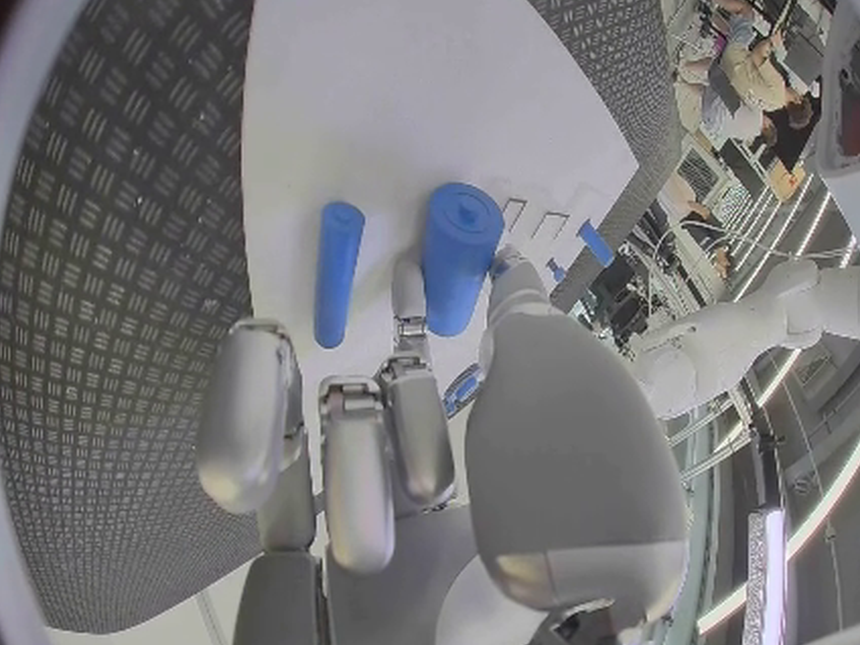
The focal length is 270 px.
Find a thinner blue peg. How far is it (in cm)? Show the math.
Location: (337, 272)
Endpoints: (331, 348), (344, 202)
Apparent span = sqrt((344 - 331)**2 + (348 - 202)**2) = 147 px
Actual span ~ 4.8 cm
Distance = focal length * actual span / apparent span = 270 * 4.8 / 147 = 8.8 cm
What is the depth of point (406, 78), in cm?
6.8
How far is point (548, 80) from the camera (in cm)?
10.2
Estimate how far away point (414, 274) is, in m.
0.122
